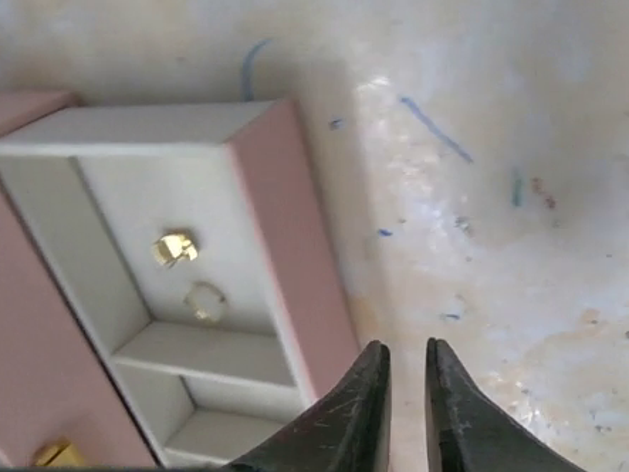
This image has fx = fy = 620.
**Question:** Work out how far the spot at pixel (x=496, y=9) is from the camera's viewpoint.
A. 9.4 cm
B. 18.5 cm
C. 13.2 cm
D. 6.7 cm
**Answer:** C.

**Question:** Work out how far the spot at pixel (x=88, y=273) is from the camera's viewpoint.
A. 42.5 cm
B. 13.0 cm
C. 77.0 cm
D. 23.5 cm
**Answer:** D.

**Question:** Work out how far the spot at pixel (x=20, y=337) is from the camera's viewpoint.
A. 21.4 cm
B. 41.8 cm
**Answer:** A.

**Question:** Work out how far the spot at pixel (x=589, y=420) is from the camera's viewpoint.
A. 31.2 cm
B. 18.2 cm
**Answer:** B.

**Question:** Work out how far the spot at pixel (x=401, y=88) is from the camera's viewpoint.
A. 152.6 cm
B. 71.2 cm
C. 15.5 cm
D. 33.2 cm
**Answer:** C.

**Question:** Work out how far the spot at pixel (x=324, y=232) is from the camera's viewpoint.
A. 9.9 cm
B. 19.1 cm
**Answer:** B.

